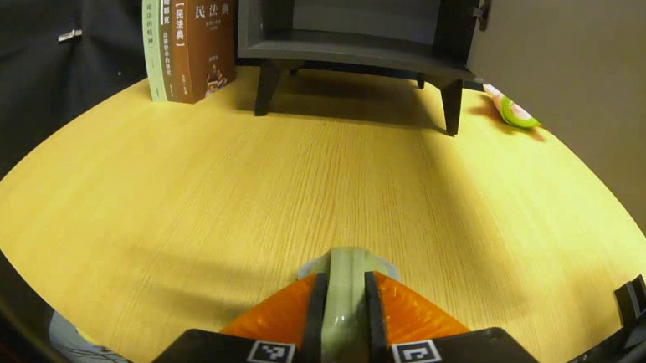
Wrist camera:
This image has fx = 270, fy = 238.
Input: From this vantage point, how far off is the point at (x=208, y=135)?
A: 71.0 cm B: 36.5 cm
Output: B: 36.5 cm
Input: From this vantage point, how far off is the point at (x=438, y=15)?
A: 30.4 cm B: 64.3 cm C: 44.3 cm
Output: C: 44.3 cm
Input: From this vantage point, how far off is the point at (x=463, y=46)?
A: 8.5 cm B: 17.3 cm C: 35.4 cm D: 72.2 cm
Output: C: 35.4 cm
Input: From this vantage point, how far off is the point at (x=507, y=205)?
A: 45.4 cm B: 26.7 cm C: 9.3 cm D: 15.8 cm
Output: B: 26.7 cm
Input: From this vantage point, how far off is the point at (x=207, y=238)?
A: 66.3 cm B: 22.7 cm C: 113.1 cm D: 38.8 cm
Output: B: 22.7 cm
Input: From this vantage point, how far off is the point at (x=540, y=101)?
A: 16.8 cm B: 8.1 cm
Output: A: 16.8 cm
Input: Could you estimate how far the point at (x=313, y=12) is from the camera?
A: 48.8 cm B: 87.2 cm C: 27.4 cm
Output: A: 48.8 cm
